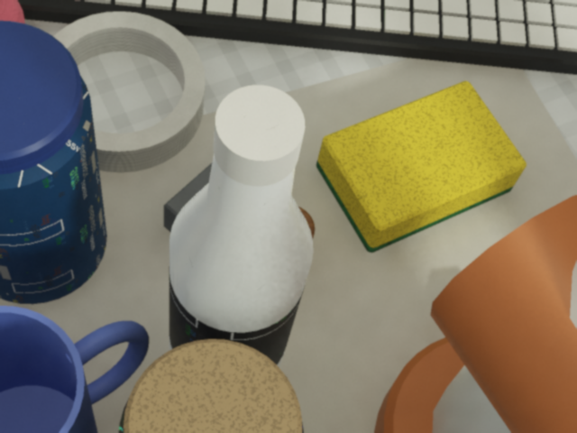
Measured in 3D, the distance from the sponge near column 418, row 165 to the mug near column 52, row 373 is 232 mm.
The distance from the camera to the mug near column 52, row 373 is 483 mm.
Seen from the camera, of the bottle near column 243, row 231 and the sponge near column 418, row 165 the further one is the sponge.
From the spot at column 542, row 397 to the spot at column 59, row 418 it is 259 mm.
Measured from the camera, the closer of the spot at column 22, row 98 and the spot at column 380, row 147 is the spot at column 22, row 98.
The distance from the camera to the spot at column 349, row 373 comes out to 534 mm.
